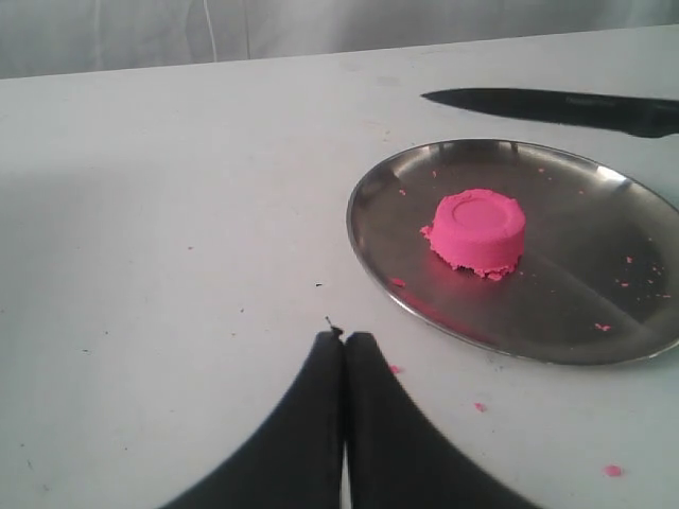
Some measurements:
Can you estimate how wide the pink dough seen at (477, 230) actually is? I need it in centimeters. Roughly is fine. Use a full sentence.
For the pink dough seen at (477, 230), the width is 6 cm.
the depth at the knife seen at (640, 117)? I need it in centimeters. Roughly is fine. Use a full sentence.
Relative to the camera, the knife seen at (640, 117) sits at a depth of 59 cm.
